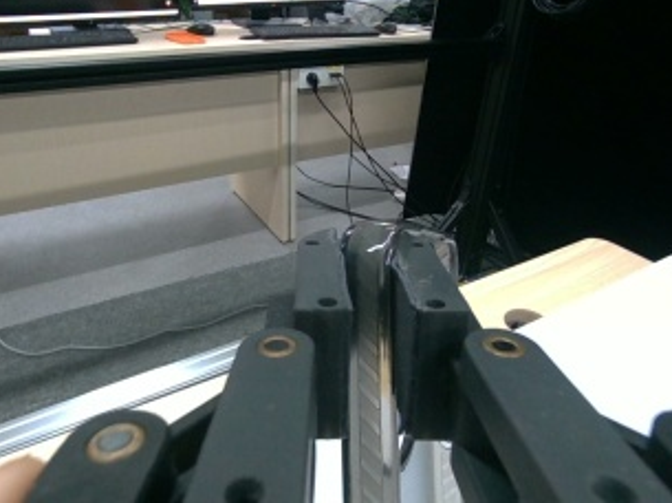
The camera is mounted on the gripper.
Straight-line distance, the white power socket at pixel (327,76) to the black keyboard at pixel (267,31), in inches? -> 10
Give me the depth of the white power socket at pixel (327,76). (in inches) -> 62
